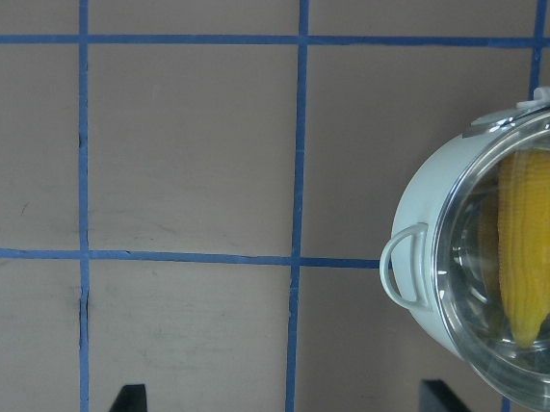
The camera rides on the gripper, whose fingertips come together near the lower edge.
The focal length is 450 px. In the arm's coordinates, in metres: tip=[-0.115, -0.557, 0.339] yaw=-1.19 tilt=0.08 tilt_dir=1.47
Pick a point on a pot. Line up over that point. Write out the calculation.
Pot: pixel (419, 202)
Spot straight below the gripper: (276, 262)
Gap right in the picture ≈ 0.127 m
Gap up in the picture ≈ 0.065 m
Picture right, in the arm's axes = (cos(yaw), sin(yaw)) = (cos(-1.19), sin(-1.19)) = (0.372, -0.928)
Picture up, in the arm's axes = (-sin(yaw), cos(yaw)) = (0.928, 0.372)
Move = gap right × picture right + gap up × picture up = 0.127 × (0.372, -0.928) + 0.065 × (0.928, 0.372) = (0.108, -0.094) m
Goal = tip + move = (-0.115, -0.557) + (0.108, -0.094) = (-0.007, -0.651) m
Length of the move = √(0.108² + (-0.094)²) = 0.143 m
Already lined up (within 0.02 m)? 0.143 ≥ 0.02, so no
